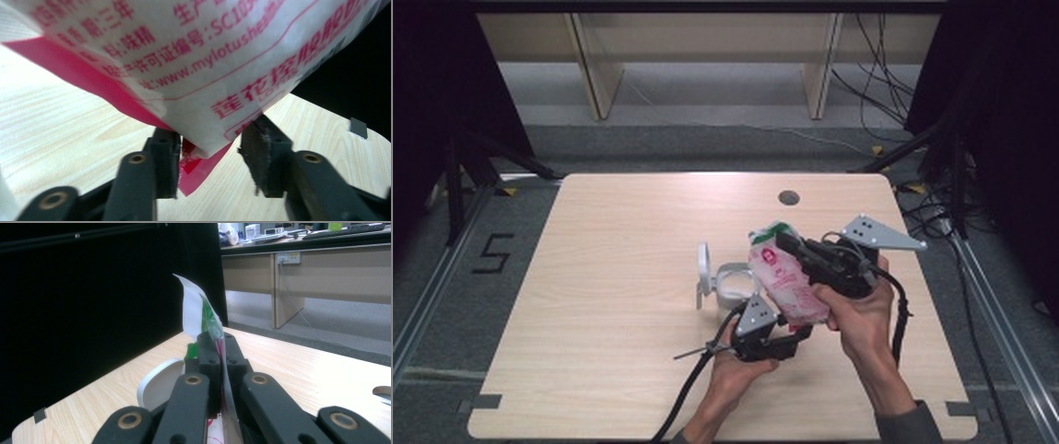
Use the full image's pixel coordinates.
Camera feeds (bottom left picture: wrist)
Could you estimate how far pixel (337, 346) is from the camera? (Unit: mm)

1584

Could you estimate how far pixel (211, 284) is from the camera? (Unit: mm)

1515

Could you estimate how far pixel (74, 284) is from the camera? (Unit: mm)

1045

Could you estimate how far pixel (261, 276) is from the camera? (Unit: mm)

1840

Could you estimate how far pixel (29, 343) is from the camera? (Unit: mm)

972

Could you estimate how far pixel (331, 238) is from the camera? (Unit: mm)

1214

